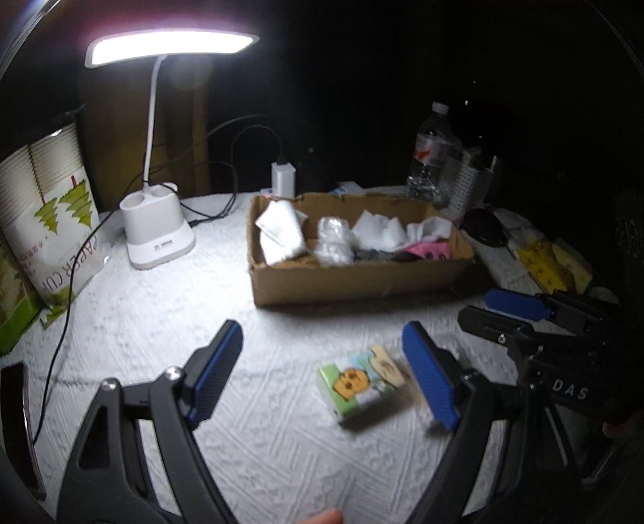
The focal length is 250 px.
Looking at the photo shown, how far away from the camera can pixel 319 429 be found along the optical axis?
0.165m

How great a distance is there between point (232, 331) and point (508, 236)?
55.3 cm

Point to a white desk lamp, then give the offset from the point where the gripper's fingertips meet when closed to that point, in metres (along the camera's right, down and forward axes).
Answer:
(159,225), offset (-0.225, -0.082, 0.162)

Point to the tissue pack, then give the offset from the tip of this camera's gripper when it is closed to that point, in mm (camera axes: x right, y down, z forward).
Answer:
(360, 381), offset (33, 61, 46)

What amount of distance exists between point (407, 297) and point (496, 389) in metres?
0.230

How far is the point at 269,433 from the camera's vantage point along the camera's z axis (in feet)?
0.514

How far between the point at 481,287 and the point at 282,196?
13.22 inches

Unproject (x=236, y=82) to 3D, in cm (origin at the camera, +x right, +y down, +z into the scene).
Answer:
(-18.2, -38.2, 41.1)

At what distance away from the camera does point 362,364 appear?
189 millimetres

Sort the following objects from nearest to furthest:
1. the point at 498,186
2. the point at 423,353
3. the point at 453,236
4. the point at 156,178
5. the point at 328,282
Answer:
1. the point at 423,353
2. the point at 328,282
3. the point at 453,236
4. the point at 156,178
5. the point at 498,186

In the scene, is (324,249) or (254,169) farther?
(254,169)

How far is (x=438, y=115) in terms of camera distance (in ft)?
1.160

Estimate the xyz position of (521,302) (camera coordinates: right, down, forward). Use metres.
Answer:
(0.154, 0.033, 0.140)

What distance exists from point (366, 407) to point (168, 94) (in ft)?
1.869

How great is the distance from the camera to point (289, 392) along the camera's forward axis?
18.8 cm

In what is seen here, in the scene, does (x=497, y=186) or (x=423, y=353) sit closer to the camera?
(x=423, y=353)

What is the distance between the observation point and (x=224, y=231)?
351 mm

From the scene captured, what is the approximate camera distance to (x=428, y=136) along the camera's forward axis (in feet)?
1.229

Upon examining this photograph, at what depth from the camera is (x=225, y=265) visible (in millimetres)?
296
